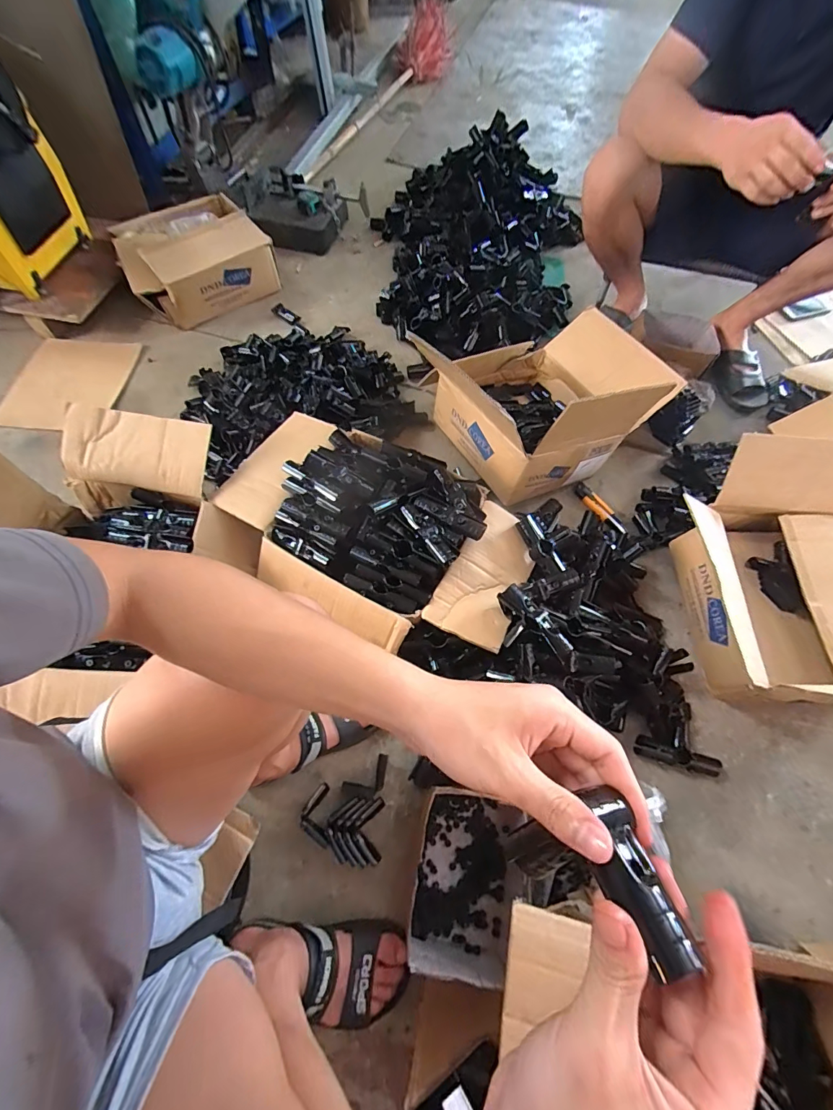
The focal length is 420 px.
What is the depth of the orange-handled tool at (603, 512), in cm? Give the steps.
Opposite edges: (575, 486), (625, 533)
Physical span across the line of sight ~ 15.6 cm
Span in the image = sqrt((625 - 575)**2 + (533 - 486)**2) = 69 px
Depth = focal length * physical span / span in the image = 420 * 15.6 / 69 = 95.0 cm
